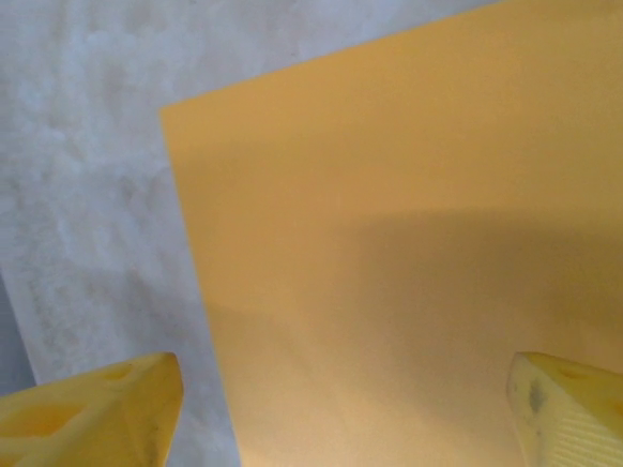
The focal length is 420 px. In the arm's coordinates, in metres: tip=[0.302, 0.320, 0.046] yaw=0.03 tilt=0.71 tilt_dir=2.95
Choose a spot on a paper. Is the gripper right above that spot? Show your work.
Paper: pixel (428, 221)
Where the gripper would land: (422, 312)
Offset right in the picture ≈ 0.001 m
Offset up in the picture ≈ 0.027 m
Picture right, in the arm's axes = (cos(yaw), sin(yaw)) = (cos(0.03), sin(0.03)) = (1.000, 0.030)
Picture up, in the arm's axes = (-sin(yaw), cos(yaw)) = (-0.030, 1.000)
Move = offset right × picture right + offset up × picture up = 0.001 × (1.000, 0.030) + 0.027 × (-0.030, 1.000) = (0.000, 0.027) m
Target = tip + move = (0.302, 0.320) + (0.000, 0.027) = (0.302, 0.347) m
Length of the move = √(0.000² + 0.027²) = 0.027 m
Lined up (within 0.02 m)? 0.027 ≥ 0.02, so no
